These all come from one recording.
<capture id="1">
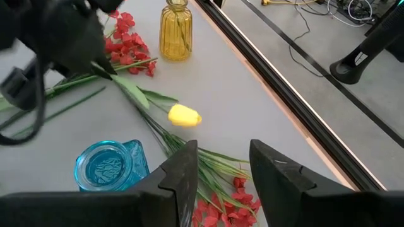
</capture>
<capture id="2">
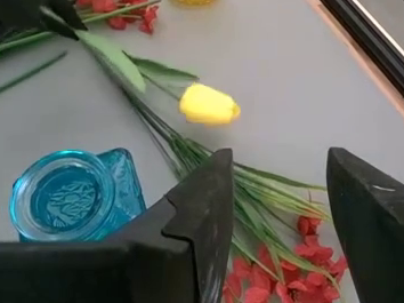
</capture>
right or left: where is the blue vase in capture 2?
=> Left
